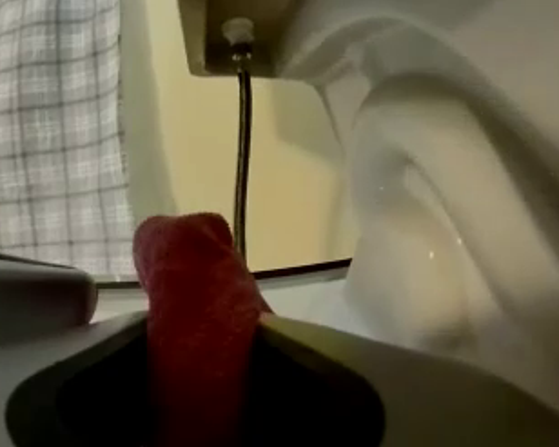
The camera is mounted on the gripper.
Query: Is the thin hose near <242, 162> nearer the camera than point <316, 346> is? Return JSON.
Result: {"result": false}
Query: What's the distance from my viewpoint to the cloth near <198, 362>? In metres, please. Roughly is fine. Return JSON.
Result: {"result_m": 0.08}
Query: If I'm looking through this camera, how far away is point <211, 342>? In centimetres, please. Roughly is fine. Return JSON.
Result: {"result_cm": 9}
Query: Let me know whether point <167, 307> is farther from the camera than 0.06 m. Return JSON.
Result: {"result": true}
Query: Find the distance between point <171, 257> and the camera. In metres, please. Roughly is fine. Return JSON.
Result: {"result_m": 0.09}
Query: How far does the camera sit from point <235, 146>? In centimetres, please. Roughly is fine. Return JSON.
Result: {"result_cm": 40}
